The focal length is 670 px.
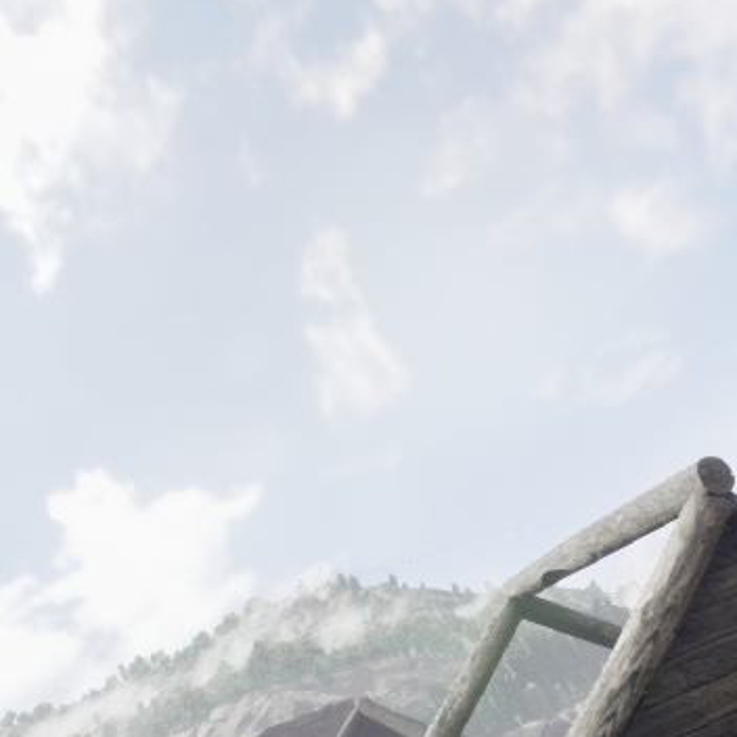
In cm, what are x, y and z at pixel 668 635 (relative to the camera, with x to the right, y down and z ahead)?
(280, 257, 647)

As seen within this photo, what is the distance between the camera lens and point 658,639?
21.0ft

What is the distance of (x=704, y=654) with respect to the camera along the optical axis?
665 centimetres

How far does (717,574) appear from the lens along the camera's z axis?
7.25 m

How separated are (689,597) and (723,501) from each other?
4.21 ft

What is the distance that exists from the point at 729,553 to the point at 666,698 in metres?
1.94

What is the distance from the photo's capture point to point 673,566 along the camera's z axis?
694 cm

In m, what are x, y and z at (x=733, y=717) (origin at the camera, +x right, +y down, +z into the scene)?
(3.36, 3.29, 6.37)

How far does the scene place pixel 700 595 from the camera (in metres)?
7.03

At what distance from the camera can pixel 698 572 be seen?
6953mm

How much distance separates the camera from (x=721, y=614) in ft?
22.9

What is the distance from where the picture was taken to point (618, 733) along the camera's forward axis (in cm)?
579

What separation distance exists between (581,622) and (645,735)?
5.84 meters

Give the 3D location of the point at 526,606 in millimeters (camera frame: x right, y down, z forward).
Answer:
(2628, 4131, 11462)

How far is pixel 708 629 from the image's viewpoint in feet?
22.4
